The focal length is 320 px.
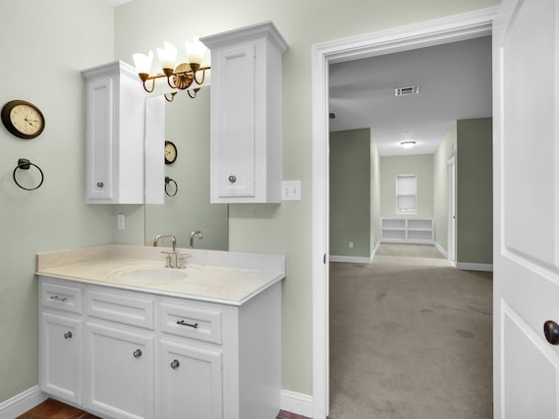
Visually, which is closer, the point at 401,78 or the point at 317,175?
the point at 317,175

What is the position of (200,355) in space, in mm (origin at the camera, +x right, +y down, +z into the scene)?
(-348, 646, 1405)

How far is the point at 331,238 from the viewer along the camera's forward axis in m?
6.72

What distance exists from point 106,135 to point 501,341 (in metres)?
2.43

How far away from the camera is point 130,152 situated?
2159mm

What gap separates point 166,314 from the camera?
4.85ft

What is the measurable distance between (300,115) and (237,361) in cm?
131

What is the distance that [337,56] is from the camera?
180 centimetres

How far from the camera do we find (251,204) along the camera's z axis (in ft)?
6.37

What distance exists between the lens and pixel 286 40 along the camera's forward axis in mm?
1869

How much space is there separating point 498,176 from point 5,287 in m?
2.54

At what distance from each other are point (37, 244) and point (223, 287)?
4.24 feet

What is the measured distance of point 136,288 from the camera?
1529 millimetres

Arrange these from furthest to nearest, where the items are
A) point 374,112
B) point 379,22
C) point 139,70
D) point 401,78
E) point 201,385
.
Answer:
point 374,112, point 401,78, point 139,70, point 379,22, point 201,385

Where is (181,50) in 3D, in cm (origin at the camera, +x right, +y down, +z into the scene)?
(-68, -110, 219)

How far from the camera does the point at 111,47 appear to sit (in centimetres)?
242

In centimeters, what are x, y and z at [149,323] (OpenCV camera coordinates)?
(-62, 55, 152)

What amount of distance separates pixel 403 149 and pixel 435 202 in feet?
5.66

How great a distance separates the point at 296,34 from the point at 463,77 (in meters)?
2.76

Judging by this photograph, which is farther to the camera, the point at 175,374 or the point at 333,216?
the point at 333,216

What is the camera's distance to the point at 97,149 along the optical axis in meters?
2.15

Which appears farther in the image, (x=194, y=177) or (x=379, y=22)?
(x=194, y=177)

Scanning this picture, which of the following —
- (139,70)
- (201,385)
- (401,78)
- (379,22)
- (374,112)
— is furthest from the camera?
(374,112)
